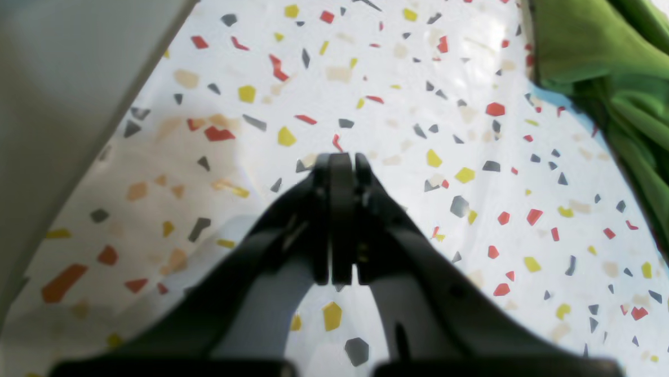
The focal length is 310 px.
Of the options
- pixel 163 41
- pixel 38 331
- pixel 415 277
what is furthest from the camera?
pixel 163 41

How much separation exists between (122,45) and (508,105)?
10.45 inches

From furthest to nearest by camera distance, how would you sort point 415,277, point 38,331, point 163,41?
point 163,41 > point 38,331 > point 415,277

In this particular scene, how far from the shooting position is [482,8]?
24.9 cm

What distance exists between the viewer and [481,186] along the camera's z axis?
8.21 inches

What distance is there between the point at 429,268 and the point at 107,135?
0.616ft

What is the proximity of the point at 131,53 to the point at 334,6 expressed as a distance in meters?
0.140

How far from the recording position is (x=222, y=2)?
0.687 ft

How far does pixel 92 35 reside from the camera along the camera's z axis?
187mm

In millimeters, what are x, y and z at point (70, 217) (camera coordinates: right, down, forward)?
(-135, 15, 157)

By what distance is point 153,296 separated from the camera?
15.9 cm

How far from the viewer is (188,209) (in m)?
0.173

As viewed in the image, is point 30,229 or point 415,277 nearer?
point 415,277

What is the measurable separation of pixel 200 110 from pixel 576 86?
0.278 meters

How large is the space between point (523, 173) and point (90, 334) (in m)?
0.274

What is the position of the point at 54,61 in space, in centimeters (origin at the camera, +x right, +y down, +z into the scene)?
(-16.4, -7.5, 18.0)

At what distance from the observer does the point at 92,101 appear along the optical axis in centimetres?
17.7

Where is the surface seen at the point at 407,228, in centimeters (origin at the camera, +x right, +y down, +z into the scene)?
(2.0, 1.1, 8.3)

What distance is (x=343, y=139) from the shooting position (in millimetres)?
202

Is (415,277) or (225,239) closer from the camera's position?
(415,277)

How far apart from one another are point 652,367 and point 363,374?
0.205m

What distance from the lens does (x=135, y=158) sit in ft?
0.566

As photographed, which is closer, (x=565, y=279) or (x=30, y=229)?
(x=30, y=229)
